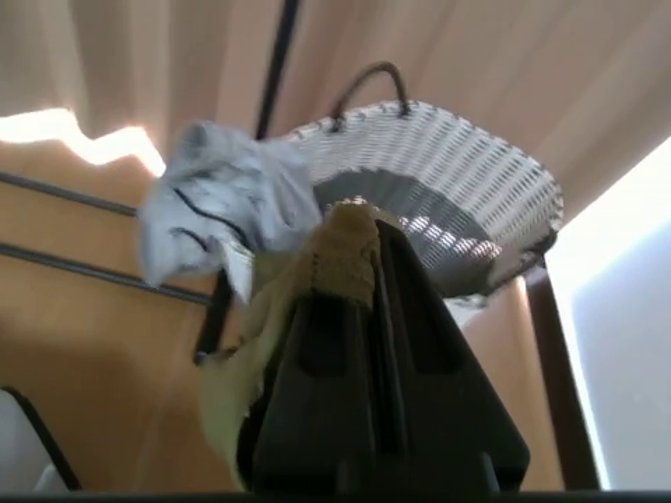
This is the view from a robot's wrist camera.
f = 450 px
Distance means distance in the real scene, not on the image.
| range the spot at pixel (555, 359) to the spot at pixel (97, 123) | 113 centimeters |
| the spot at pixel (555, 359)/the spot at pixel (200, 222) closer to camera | The spot at pixel (200, 222) |
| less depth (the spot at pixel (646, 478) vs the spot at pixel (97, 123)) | The spot at pixel (646, 478) |
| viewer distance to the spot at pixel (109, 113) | 94 centimeters |
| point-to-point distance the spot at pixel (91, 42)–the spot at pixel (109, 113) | 16 centimeters |
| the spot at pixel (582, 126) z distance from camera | 89 centimeters |
